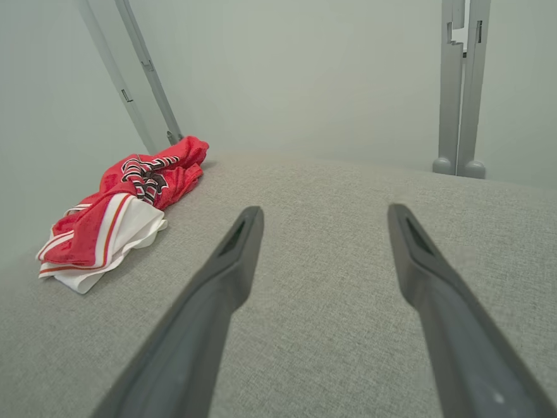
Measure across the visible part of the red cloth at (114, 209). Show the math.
True span: about 28.0 cm
Edges: (42, 273), (196, 138)
Span in pixels = sqrt((196 - 42)^2 + (273 - 138)^2) = 205 px
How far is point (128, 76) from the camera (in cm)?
107.4
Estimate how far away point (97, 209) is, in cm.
33.1
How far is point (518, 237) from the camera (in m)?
0.266
